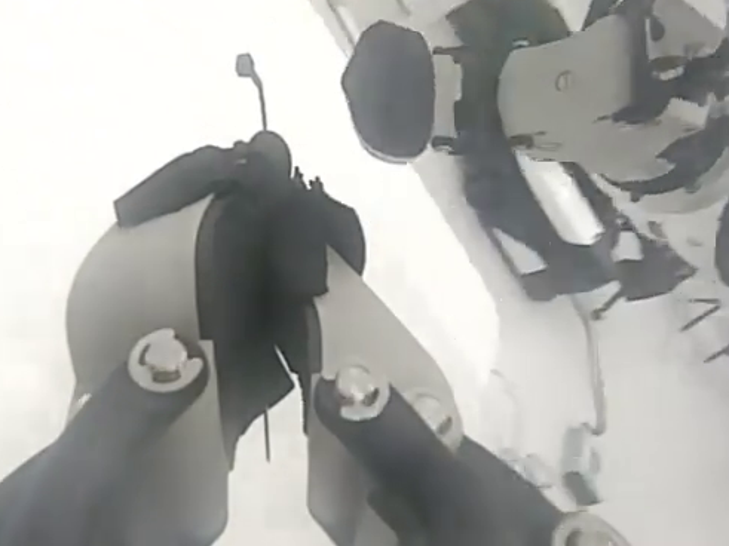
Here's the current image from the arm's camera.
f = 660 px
**Question:** Hey, how wide's the dark padding seen at column 388, row 82?
**Answer:** It's about 0.039 m across.

**Question:** Estimate the physical length of the dark padding seen at column 388, row 82 from the picture.
**Answer:** around 0.059 m

